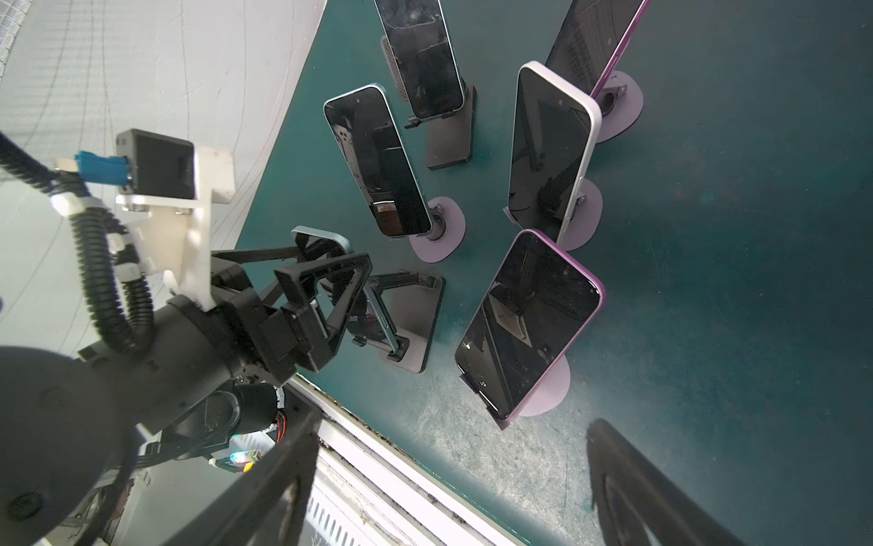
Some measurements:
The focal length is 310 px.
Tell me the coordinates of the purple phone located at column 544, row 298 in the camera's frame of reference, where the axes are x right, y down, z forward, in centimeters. 6.2, 2.2, 20.8
